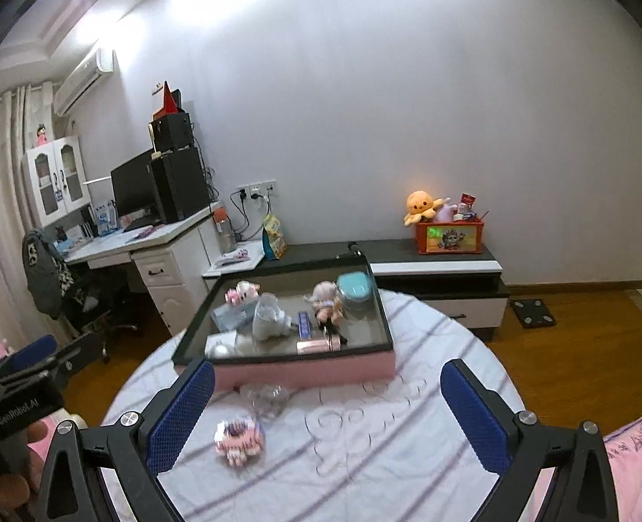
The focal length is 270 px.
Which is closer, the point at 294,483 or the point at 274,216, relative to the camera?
the point at 294,483

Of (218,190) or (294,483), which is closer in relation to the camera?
(294,483)

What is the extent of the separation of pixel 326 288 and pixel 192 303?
1060mm

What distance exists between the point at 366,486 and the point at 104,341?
6.810 feet

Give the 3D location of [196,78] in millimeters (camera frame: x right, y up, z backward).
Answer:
(-729, 1091, -1208)

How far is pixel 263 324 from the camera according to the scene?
361mm

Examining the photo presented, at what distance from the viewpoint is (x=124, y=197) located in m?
1.446

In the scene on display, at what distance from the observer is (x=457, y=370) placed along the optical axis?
9.0cm

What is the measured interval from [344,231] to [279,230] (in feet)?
1.144

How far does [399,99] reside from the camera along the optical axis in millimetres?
1118

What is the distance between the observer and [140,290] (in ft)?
6.669

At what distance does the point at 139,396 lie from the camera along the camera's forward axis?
0.970 ft

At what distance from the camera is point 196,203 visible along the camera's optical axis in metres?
1.361

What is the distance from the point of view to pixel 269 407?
276 mm

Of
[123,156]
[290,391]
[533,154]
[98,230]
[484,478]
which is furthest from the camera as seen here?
[98,230]

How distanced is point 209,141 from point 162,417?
5.341 feet

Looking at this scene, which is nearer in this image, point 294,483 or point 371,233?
point 294,483

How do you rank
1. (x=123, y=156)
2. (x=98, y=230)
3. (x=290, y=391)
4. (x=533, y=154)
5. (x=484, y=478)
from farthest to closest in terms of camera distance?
(x=98, y=230) > (x=123, y=156) > (x=533, y=154) > (x=290, y=391) > (x=484, y=478)

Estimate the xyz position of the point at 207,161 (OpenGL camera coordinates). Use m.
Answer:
(-0.667, 0.598, -1.437)

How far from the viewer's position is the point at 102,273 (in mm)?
1503

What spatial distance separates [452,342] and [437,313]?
0.069 meters

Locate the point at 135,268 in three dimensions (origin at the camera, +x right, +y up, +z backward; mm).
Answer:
(-1578, -30, -1922)

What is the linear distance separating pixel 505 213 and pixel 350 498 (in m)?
1.538
